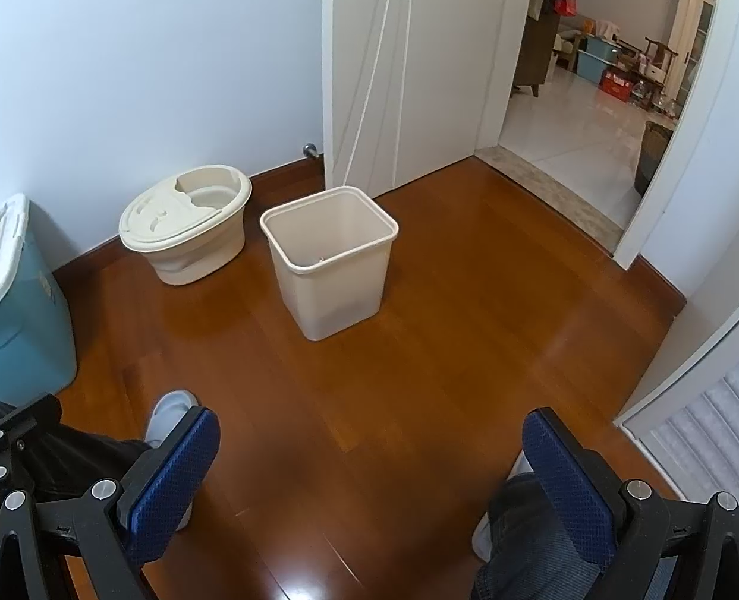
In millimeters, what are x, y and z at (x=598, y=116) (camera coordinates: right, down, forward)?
(1885, -1529, 2317)

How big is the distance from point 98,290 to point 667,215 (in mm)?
1803

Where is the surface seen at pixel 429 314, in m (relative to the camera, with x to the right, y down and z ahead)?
(0.149, 0.036, 0.906)

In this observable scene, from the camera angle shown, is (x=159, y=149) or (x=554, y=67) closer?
(x=159, y=149)

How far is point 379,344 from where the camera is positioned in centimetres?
84.4

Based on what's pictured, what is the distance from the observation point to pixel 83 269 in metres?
0.91

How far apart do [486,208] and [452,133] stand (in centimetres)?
33.6

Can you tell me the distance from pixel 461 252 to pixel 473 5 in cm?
86.3

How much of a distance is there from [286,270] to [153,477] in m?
0.63

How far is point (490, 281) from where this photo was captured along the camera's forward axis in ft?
3.24

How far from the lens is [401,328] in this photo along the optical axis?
0.88 meters

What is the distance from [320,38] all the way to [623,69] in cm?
436.8

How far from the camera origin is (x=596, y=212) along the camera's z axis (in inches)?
50.13

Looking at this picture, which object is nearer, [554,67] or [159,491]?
[159,491]

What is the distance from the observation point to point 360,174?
3.585 ft

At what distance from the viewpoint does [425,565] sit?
20.93 inches

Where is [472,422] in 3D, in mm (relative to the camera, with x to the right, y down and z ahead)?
(216, 256, 722)

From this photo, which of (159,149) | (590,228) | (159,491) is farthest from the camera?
(590,228)

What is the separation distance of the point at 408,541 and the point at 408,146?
1.13 metres

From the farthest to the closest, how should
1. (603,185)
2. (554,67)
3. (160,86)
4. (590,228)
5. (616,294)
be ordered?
(554,67) → (603,185) → (590,228) → (616,294) → (160,86)

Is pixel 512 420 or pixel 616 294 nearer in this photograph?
pixel 512 420

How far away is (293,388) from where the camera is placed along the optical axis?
76.0cm

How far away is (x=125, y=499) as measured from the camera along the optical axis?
61mm
